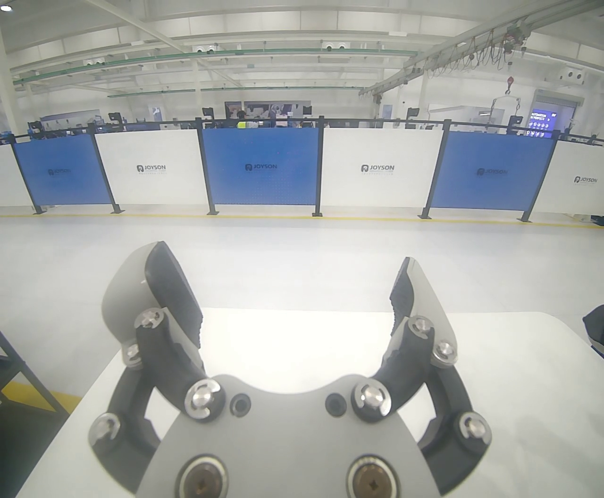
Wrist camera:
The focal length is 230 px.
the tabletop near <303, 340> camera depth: 0.47m
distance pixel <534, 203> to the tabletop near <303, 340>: 4.01m
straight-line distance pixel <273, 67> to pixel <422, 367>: 5.99m
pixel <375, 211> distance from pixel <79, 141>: 4.21m
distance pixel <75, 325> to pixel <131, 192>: 2.39m
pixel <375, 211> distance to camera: 3.18m
